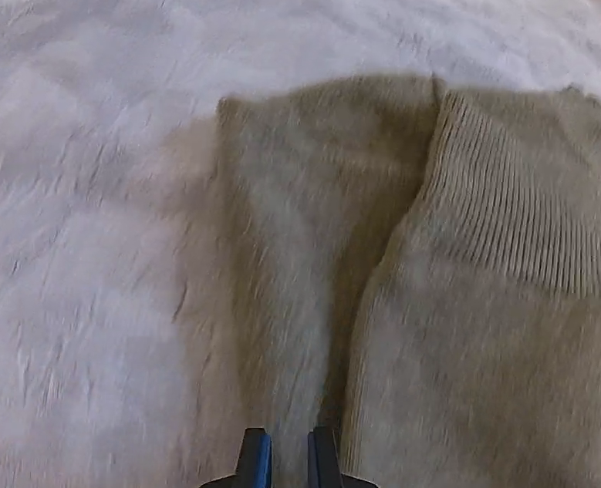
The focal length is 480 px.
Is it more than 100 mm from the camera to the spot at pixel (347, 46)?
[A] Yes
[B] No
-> [A] Yes
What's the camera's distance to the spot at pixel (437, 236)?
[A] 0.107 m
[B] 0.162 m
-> [B] 0.162 m
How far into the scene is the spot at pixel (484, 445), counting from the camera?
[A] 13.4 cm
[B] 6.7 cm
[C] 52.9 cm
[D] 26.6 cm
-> [A] 13.4 cm
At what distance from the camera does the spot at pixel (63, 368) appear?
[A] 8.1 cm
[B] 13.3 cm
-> [B] 13.3 cm
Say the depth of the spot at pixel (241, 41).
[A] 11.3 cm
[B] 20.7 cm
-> [B] 20.7 cm
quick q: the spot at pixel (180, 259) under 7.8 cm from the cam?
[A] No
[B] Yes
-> [A] No
